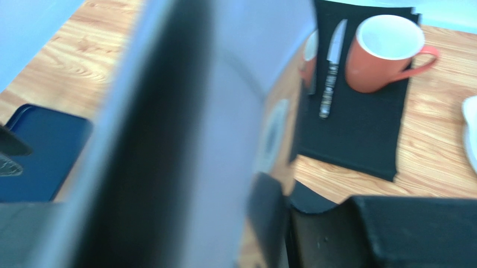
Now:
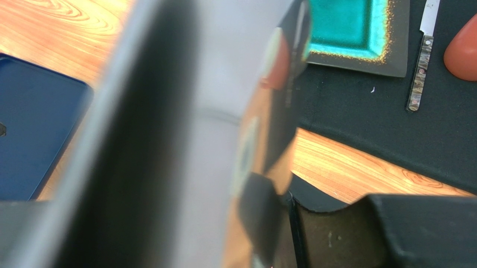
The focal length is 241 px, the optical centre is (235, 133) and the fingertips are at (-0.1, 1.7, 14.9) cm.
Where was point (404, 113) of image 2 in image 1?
[318, 120]
